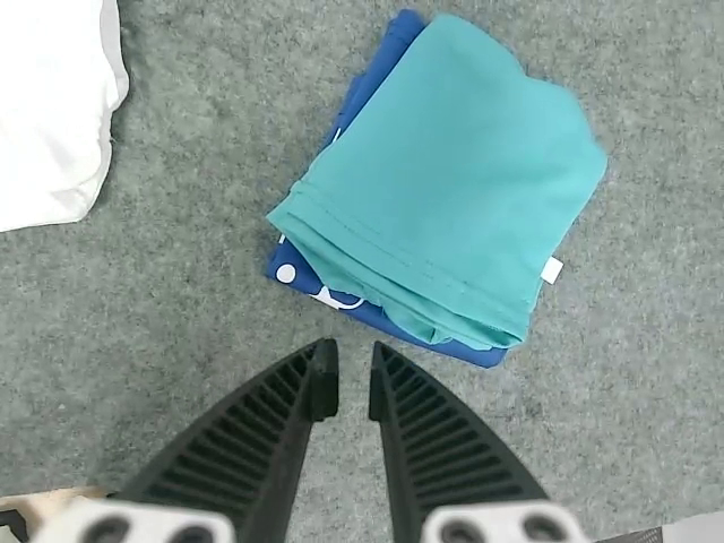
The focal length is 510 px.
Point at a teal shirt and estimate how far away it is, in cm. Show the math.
Pixel: (453, 171)
Endpoints: (371, 326), (509, 54)
Apparent size = sqrt((509 - 371)^2 + (326 - 54)^2) = 305 px
Physical size ≈ 17.0 cm
Distance from the camera = focal length * physical size / apparent size = 510 * 17.0 / 305 = 28.4 cm
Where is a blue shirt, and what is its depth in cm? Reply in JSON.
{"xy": [307, 266], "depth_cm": 27.4}
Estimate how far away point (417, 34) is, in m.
0.282
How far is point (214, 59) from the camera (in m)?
0.274
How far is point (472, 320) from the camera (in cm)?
26.7
